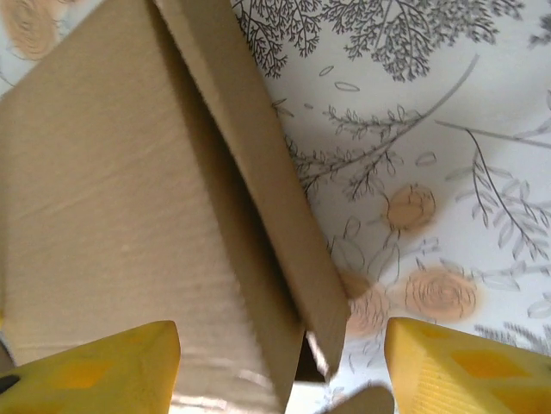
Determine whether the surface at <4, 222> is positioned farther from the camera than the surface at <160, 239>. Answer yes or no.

Yes.

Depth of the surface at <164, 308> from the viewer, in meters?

0.127 m.

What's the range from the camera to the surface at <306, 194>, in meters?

Roughly 0.145 m from the viewpoint.

